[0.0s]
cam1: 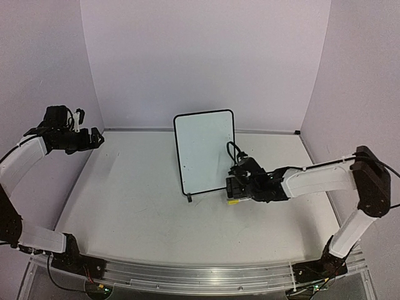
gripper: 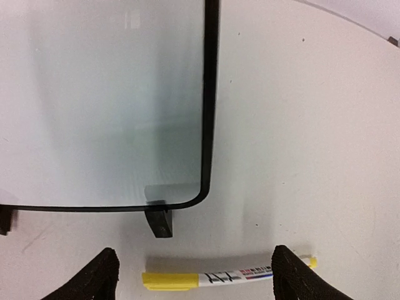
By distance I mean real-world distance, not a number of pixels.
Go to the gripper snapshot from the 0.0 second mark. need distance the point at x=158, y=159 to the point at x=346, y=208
18.6 cm.
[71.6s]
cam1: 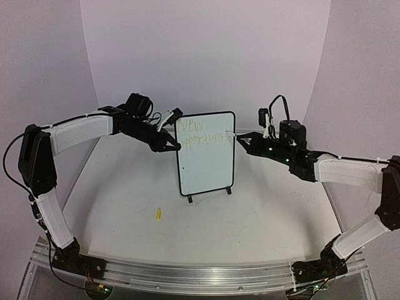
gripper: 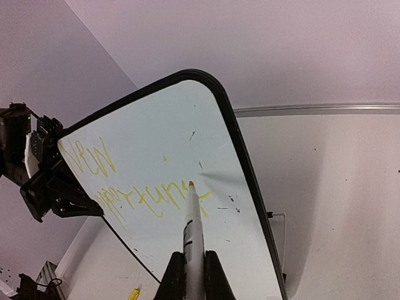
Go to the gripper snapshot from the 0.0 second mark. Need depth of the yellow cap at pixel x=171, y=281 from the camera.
13.9 cm.
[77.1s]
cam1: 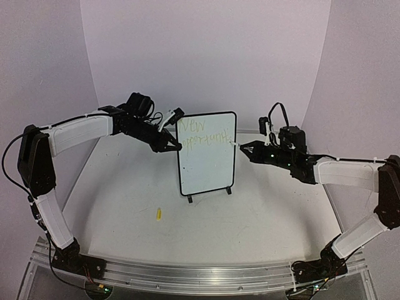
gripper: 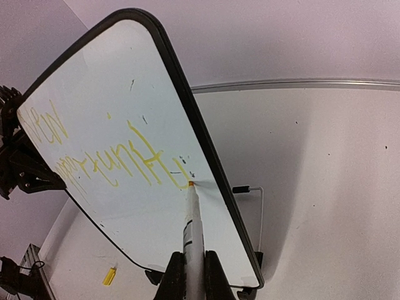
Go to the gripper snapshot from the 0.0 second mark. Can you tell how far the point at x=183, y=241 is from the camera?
15.8 cm.
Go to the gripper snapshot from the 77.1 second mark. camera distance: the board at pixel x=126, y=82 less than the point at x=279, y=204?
Yes.
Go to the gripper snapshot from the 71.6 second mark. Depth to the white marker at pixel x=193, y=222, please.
11.4 cm.
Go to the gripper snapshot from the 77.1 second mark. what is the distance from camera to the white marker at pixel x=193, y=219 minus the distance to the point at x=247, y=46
-33.9 cm.
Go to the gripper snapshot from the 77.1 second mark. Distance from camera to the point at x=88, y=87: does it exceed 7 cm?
Yes.
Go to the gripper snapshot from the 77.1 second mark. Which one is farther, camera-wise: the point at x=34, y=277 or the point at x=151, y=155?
The point at x=34, y=277.
